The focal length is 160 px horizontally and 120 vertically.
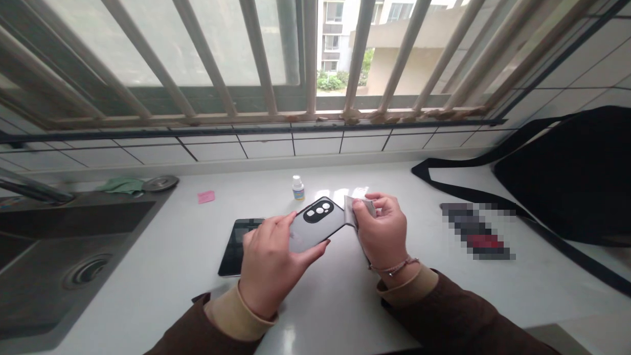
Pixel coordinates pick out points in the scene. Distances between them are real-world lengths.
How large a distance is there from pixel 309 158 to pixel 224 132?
255 mm

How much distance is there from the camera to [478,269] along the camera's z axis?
1.057 ft

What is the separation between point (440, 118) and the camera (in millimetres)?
484

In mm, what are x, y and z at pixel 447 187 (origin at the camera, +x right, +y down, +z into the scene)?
(390, 41, 481)

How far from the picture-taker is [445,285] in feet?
0.716

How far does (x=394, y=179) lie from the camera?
0.555 meters

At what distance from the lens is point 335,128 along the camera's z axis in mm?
468

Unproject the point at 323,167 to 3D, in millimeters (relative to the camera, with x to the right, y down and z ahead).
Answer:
(26, -45, 544)

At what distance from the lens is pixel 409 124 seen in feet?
1.608

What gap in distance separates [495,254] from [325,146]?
1.734 feet

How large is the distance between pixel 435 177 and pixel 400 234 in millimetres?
353

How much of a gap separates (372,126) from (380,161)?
0.535 ft

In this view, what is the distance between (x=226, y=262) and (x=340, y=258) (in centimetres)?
22.0

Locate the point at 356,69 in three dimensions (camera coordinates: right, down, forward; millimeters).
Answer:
(90, -314, 365)

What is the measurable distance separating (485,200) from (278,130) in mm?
616

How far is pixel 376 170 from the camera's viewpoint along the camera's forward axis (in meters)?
0.561

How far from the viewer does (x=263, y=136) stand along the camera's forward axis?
465mm

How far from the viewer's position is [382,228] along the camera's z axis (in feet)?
0.815
